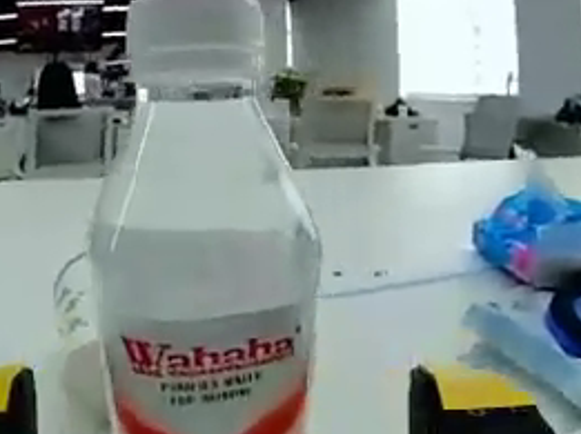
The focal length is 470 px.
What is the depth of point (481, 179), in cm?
80.5
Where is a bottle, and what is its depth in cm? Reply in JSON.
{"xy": [203, 281], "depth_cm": 9.1}
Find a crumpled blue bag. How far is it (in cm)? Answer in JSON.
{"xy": [539, 239], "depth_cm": 29.9}
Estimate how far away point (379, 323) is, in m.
0.30
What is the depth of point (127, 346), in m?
0.09
